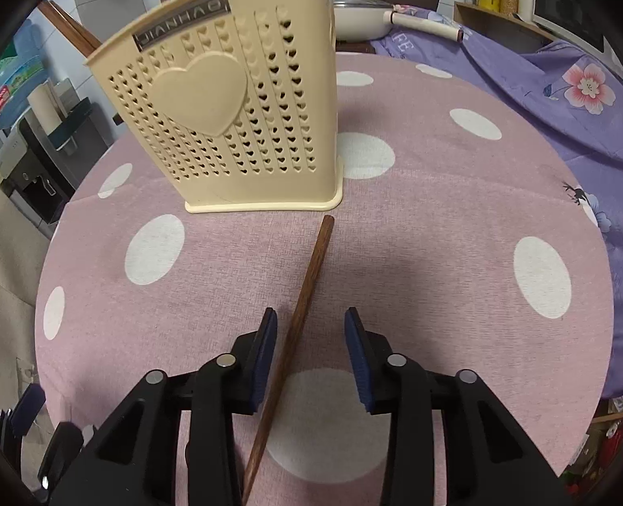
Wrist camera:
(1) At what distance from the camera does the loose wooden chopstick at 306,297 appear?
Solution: around 13.8 cm
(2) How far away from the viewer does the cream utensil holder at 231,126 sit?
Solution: around 11.4 cm
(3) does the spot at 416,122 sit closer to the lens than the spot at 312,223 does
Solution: no
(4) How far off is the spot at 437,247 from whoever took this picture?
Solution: around 14.6 cm
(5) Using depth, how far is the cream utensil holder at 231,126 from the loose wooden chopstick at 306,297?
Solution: around 10.4 cm
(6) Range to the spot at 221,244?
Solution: around 16.8 cm
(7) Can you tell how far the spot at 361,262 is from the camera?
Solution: around 14.8 cm
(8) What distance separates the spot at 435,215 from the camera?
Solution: around 15.8 cm
